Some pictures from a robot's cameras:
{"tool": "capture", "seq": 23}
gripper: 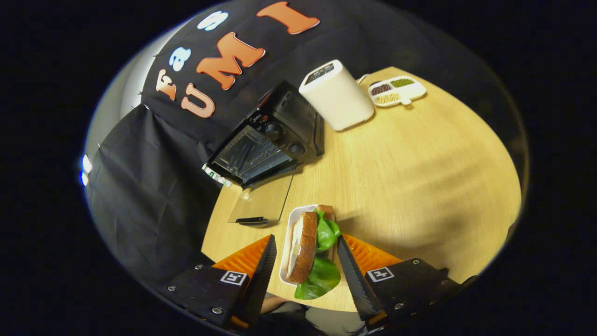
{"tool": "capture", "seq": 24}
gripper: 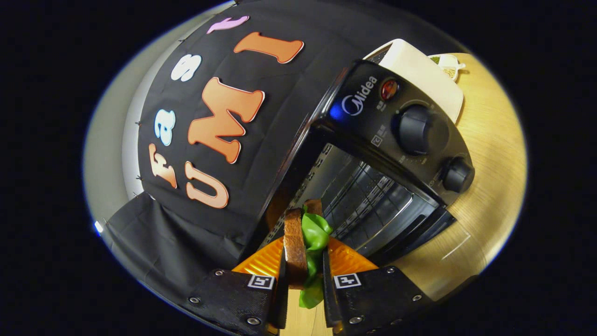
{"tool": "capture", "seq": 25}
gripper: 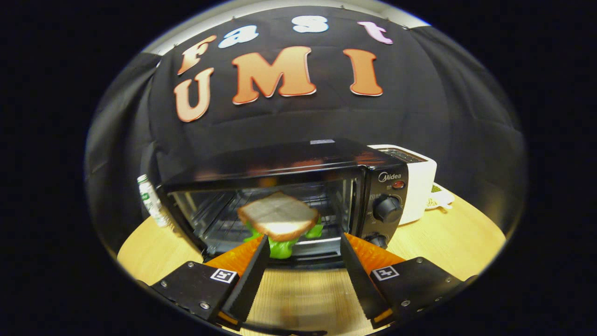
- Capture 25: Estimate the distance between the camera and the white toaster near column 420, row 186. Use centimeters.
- Close to 22.5 cm.
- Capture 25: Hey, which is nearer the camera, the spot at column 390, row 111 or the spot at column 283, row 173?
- The spot at column 283, row 173 is closer to the camera.
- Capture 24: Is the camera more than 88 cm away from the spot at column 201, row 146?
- No.
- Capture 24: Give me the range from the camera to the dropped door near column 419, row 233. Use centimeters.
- Somewhere near 12.3 cm.
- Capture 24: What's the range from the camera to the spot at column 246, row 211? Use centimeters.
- Close to 72.2 cm.
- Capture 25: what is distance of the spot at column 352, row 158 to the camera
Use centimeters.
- I'd say 16.1 cm.
